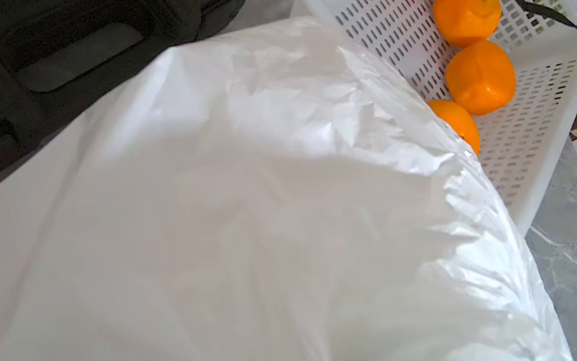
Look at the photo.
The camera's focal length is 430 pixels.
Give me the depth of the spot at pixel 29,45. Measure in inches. 9.7 in.
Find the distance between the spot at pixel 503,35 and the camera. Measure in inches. 19.9 in.
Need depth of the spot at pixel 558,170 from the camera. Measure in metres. 0.546 m.
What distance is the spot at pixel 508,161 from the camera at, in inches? 15.3 in.
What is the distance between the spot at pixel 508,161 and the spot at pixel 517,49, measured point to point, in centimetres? 19.6 cm.
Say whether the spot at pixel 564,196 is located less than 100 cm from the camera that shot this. Yes.
